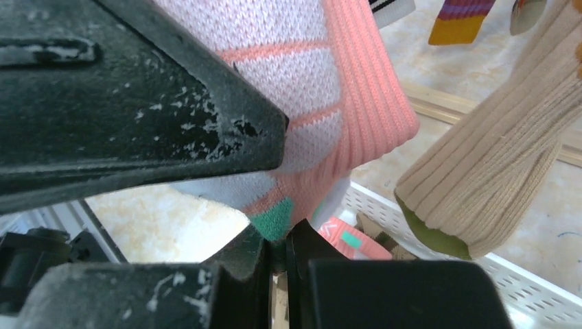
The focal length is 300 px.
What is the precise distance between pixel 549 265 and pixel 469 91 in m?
0.242

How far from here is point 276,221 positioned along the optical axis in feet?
0.308

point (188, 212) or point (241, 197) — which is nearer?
point (241, 197)

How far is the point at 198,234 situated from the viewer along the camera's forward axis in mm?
425

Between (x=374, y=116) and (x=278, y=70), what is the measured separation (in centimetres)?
4.0

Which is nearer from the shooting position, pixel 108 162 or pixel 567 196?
pixel 108 162

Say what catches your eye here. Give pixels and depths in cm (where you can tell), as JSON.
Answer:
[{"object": "beige ribbed sock", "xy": [494, 165]}, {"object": "pink sock", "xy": [330, 82], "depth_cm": 8.7}]

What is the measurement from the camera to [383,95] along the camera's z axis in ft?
0.331

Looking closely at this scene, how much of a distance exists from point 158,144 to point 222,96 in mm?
14

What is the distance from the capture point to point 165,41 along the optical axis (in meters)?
0.044

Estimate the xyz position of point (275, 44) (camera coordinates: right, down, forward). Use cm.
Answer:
(-0.4, -3.1, 7.4)

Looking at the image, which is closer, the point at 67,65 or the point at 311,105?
the point at 67,65

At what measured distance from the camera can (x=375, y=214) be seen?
32.8 centimetres

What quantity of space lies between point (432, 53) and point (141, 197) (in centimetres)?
52.8

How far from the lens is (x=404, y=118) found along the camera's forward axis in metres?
0.106

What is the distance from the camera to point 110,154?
0.160 ft

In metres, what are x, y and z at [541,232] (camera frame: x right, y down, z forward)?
(0.268, 0.071, 0.314)

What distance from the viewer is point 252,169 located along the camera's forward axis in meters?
0.059
